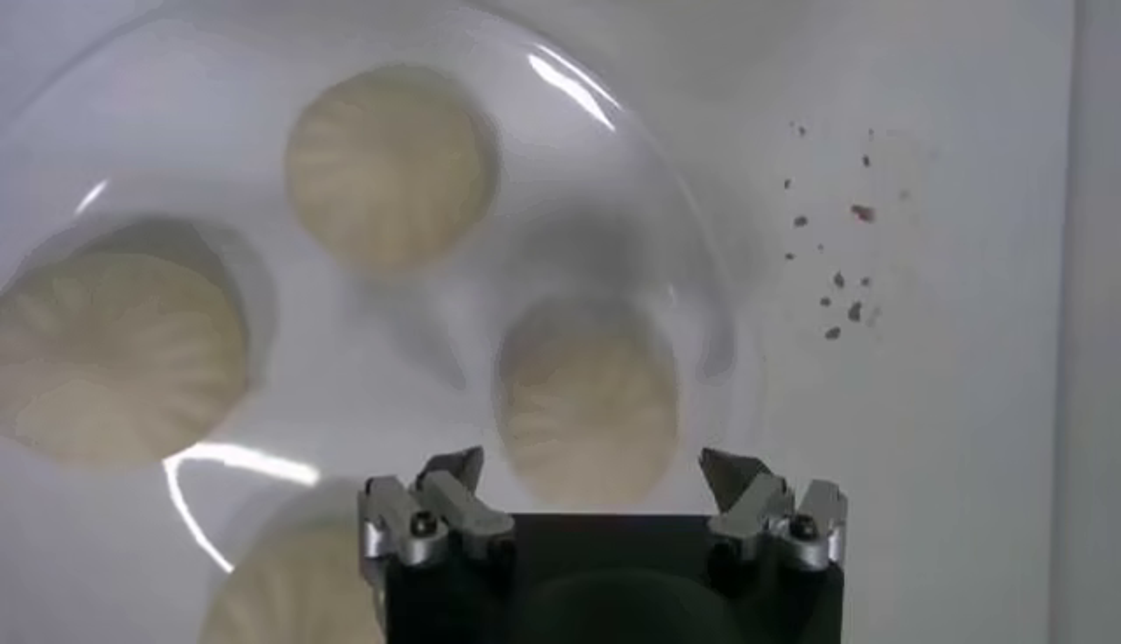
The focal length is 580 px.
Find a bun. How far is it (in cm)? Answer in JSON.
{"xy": [587, 401], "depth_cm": 24.4}
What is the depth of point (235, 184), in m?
0.236
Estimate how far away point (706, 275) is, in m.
0.283
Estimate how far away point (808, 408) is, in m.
0.303
